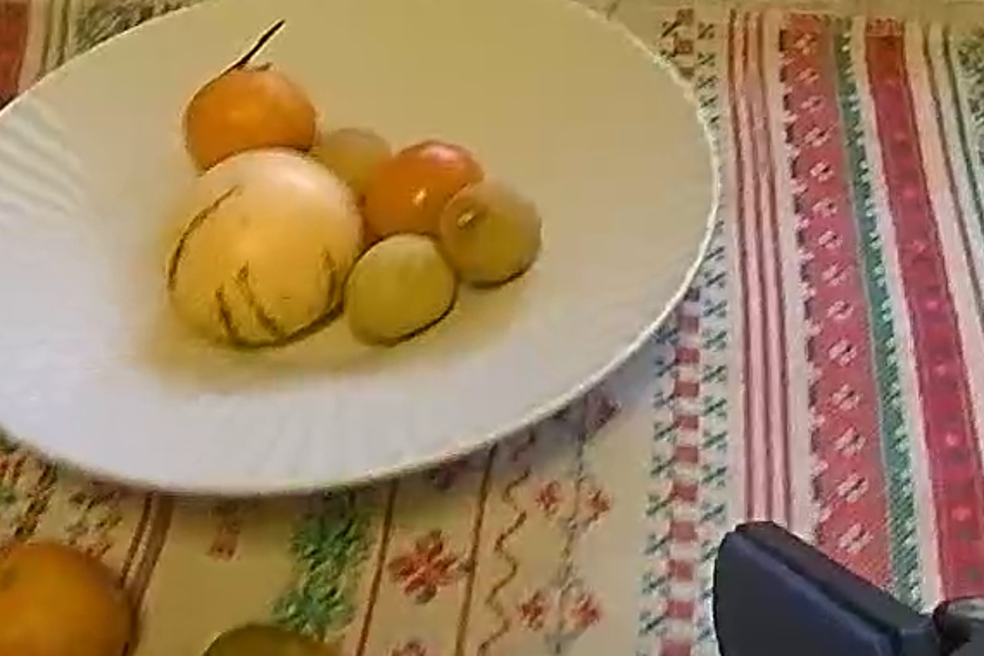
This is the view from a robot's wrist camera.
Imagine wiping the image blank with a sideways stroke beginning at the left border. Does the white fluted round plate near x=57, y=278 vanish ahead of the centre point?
yes

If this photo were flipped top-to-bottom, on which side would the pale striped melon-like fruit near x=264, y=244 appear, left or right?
left

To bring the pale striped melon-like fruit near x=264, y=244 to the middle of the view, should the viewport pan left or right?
left

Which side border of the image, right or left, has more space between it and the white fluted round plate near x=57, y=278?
right

